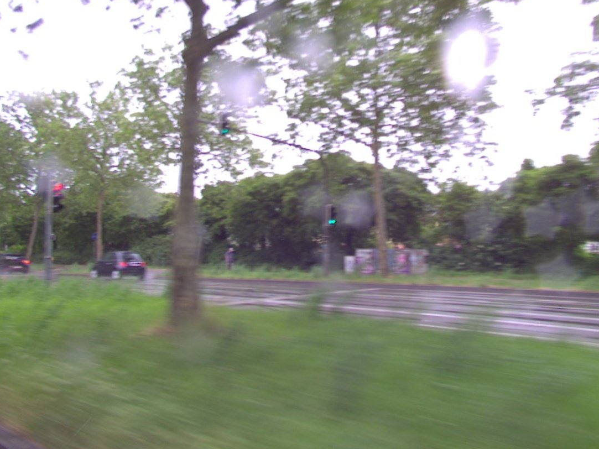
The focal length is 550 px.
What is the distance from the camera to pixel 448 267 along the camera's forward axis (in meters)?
27.6

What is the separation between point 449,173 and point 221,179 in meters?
16.2

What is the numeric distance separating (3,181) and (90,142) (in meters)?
11.0

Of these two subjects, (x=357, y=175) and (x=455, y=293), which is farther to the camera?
(x=357, y=175)

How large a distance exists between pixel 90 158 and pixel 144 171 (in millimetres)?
5377

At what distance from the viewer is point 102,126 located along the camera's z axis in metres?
38.6

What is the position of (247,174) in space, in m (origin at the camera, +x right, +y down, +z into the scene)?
(-2.95, -2.82, 32.27)

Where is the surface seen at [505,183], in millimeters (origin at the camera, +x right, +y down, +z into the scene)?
(10390, -1980, 27149)

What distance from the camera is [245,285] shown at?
25938mm

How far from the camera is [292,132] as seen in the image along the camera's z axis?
985 inches

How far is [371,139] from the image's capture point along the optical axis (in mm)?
24737

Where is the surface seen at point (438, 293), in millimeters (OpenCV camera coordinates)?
(4779, 2292, 18524)

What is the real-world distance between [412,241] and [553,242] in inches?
301

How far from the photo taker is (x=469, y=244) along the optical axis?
27.7 meters

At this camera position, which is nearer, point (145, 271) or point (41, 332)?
point (41, 332)

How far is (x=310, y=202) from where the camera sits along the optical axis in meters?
31.1

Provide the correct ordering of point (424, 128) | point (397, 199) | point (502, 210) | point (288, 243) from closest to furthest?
point (424, 128) → point (502, 210) → point (397, 199) → point (288, 243)

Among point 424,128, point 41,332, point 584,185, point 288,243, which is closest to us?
point 41,332

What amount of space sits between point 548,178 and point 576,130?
5432 millimetres

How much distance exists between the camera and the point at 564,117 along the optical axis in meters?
18.5

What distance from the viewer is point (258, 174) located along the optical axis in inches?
1300

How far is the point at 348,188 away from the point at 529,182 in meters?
9.18

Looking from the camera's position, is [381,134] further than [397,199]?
No
